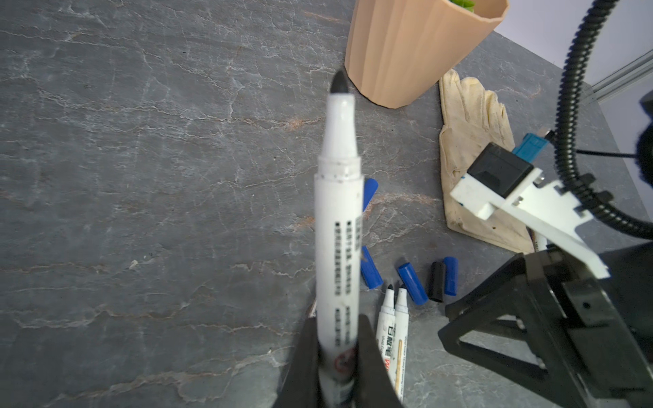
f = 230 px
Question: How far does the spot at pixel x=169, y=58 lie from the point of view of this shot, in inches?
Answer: The range from the camera to the spot at pixel x=169, y=58 is 8.6 in.

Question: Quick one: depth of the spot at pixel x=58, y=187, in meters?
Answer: The depth of the spot at pixel x=58, y=187 is 0.159 m.

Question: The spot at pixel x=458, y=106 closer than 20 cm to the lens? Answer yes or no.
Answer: no

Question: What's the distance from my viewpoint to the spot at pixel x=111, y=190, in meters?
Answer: From the viewpoint of this photo, the spot at pixel x=111, y=190 is 0.169 m away.

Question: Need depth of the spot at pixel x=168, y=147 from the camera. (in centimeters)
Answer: Measured from the camera, the spot at pixel x=168, y=147 is 19.2 cm away.

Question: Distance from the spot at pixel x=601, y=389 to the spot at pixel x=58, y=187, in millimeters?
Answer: Measured point to point, the spot at pixel x=58, y=187 and the spot at pixel x=601, y=389 are 352 mm apart.

